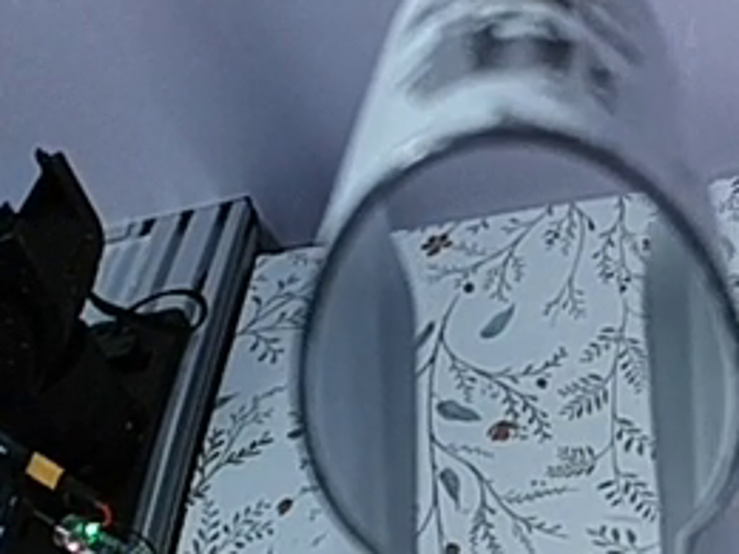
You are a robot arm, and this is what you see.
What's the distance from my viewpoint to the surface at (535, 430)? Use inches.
16.3 in.
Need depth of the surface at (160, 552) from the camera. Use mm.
417 mm.
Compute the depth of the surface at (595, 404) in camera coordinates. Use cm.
41.5 cm.
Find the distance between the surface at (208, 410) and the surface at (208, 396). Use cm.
1.0 cm.
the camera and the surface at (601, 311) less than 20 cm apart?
No.
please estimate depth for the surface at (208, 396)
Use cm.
50.3 cm.
